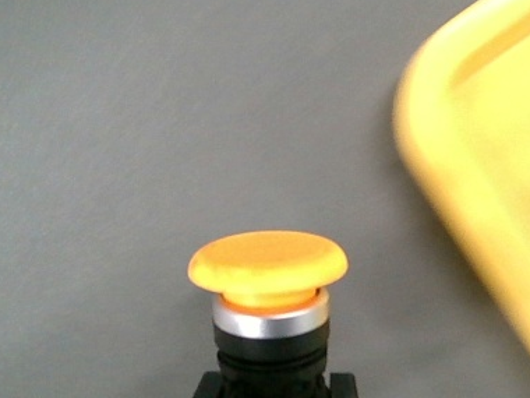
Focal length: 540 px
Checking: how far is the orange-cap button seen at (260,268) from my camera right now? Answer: 12.8 centimetres.
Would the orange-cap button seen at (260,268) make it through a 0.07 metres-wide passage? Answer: Yes.
